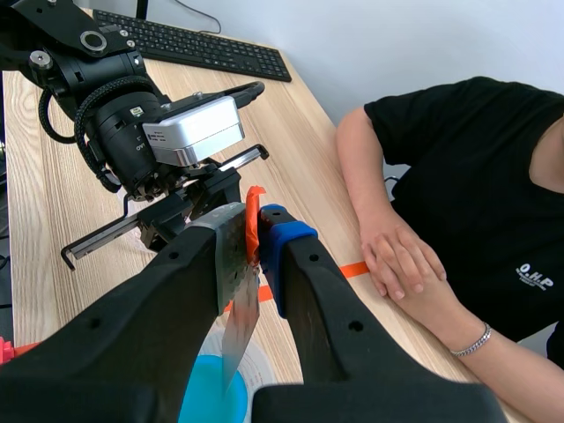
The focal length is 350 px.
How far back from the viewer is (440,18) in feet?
2.421

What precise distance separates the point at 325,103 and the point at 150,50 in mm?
475

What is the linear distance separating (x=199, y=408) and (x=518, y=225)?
0.524m

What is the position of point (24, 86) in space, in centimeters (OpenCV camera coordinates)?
(-38.1, -17.8, 49.2)

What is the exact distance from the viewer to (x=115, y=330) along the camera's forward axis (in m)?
0.061

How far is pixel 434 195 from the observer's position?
0.624 m

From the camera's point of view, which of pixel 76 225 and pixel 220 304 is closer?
pixel 220 304

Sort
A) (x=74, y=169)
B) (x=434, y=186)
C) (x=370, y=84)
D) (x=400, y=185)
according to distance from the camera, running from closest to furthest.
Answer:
(x=74, y=169)
(x=434, y=186)
(x=400, y=185)
(x=370, y=84)

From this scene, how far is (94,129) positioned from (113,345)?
0.215 meters

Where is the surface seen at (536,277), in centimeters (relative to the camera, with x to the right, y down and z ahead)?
(39.2, 10.6, 53.5)

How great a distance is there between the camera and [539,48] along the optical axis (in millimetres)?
704

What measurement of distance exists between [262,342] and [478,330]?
0.310m

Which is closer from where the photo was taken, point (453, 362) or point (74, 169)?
point (74, 169)

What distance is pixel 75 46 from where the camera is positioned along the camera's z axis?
21.8 centimetres

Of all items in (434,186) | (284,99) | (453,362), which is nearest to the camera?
(453,362)

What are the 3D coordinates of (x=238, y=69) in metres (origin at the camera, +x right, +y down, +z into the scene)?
(-0.107, -0.307, 0.751)

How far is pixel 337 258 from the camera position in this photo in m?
0.532

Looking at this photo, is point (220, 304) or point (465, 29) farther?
point (465, 29)

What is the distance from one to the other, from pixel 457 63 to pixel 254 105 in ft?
1.564

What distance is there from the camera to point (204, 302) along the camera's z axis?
0.097m

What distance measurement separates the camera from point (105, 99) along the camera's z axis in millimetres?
237

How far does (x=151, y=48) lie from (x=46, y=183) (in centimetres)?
37.4

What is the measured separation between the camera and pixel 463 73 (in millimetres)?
783
